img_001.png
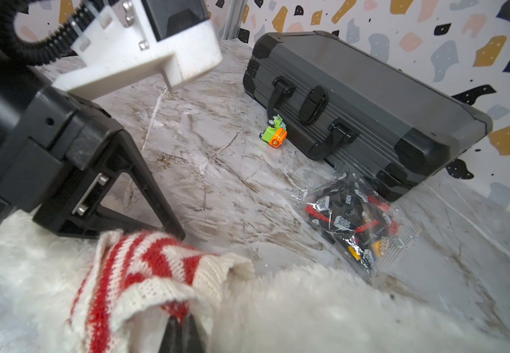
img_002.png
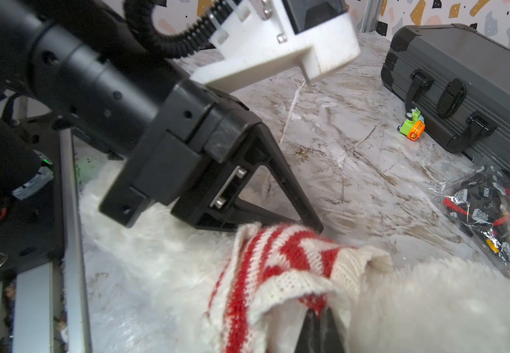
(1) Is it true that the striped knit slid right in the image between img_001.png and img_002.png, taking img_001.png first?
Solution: Yes
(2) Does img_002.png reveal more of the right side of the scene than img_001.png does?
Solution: No
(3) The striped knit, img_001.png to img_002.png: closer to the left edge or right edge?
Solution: Right edge
